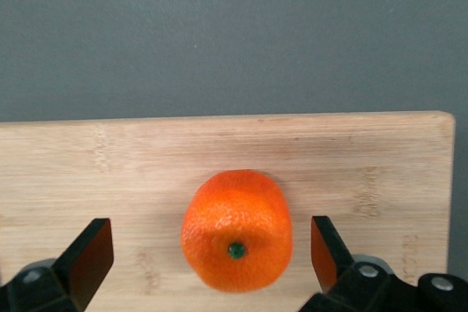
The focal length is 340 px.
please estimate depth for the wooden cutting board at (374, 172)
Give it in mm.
230 millimetres.
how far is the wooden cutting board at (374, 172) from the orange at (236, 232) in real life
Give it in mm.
107 millimetres.
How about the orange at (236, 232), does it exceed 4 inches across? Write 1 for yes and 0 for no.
0
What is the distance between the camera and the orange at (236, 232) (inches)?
7.2 inches.
